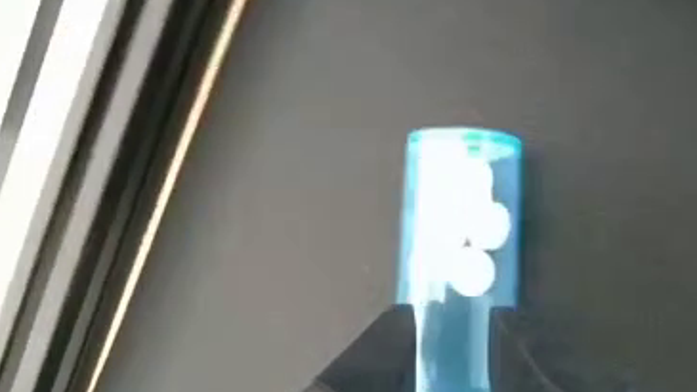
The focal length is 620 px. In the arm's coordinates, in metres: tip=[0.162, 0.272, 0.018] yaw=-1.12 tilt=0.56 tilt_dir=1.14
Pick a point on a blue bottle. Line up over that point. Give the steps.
Blue bottle: pixel (459, 247)
Where the gripper would land: (459, 339)
Error right in the image ≈ -0.001 m
Error up in the image ≈ 0.017 m
Image right, in the arm's axes = (cos(yaw), sin(yaw)) = (cos(-1.12), sin(-1.12)) = (0.436, -0.900)
Image up, in the arm's axes = (-sin(yaw), cos(yaw)) = (0.900, 0.436)
Move = error right × image right + error up × image up = -0.001 × (0.436, -0.900) + 0.017 × (0.900, 0.436) = (0.015, 0.008) m
Goal = tip + move = (0.162, 0.272) + (0.015, 0.008) = (0.177, 0.280) m
Distance to move = √(0.015² + 0.008²) = 0.017 m
Lined up to begin with (within 0.02 m)? 0.017 < 0.02, so yes
